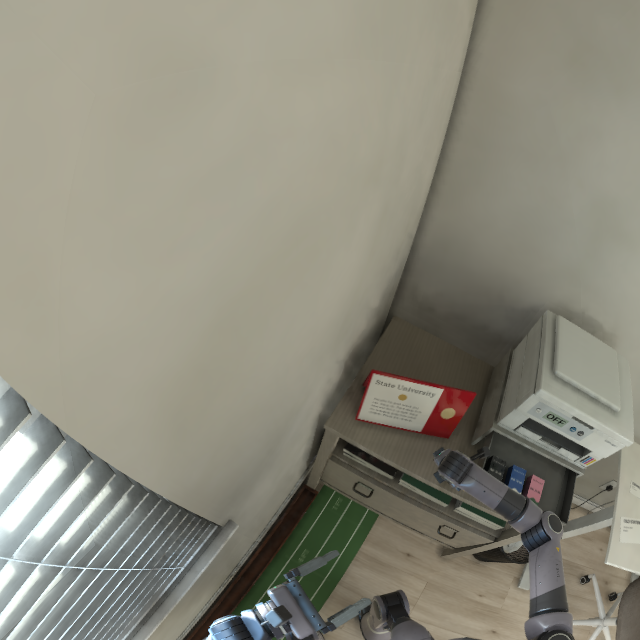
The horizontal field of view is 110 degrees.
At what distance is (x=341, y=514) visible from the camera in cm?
139.4

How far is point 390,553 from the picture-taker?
50.27 inches

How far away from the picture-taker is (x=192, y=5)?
0.101m

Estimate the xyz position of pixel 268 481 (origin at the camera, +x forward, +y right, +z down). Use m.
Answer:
(0.799, -0.135, 0.425)

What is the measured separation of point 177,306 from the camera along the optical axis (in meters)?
0.217

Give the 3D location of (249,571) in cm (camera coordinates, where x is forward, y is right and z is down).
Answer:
(117.3, -31.6, 112.7)

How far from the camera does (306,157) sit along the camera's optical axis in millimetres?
269

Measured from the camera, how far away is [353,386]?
1030mm

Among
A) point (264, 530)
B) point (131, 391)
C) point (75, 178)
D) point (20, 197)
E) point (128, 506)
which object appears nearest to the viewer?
point (20, 197)

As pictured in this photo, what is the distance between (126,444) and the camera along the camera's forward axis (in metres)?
0.222

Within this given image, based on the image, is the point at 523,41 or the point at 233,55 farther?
the point at 523,41

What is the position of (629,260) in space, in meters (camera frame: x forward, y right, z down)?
(0.642, 0.875, -0.168)

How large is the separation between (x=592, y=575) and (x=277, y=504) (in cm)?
183.2

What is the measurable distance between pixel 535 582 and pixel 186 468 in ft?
2.265

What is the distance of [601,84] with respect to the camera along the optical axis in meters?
0.433

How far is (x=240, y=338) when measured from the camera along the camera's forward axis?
323mm

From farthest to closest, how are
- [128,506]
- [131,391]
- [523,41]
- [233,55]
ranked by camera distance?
[523,41] → [128,506] → [131,391] → [233,55]

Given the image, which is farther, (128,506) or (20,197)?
(128,506)

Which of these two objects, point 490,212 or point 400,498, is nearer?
point 490,212

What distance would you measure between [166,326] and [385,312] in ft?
3.552

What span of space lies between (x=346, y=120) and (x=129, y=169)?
0.778 feet

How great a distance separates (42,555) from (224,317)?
0.946ft

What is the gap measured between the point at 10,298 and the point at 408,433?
3.252 ft
